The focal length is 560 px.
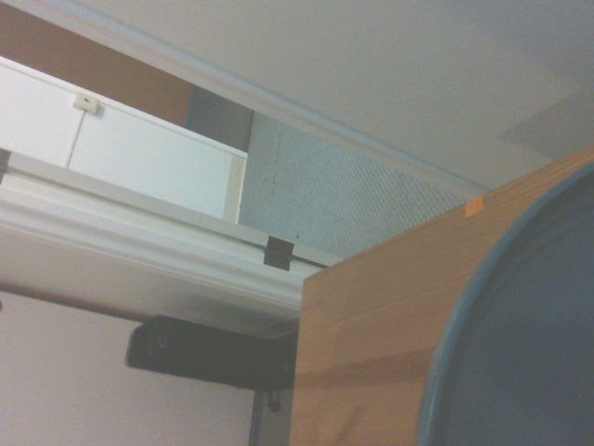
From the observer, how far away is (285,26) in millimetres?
751

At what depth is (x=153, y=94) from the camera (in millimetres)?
5125

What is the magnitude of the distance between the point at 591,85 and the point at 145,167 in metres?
2.903

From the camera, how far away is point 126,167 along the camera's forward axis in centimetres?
332.4

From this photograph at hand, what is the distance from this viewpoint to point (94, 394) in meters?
2.410

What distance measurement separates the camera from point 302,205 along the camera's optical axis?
2.729 m

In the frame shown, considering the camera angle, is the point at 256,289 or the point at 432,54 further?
the point at 256,289

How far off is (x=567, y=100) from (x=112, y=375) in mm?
2184

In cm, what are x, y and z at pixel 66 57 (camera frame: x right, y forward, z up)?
(-192.5, 478.4, 146.7)

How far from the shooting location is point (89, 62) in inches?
192.06

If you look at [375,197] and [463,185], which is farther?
[375,197]

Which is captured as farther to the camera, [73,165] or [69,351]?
[73,165]

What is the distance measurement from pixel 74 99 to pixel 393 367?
123.50 inches

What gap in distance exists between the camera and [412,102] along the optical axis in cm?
87.8

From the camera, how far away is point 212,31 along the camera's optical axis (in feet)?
2.542

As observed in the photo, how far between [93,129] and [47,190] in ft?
5.511

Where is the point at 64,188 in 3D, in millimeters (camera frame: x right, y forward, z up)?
(-706, 1737, 131)
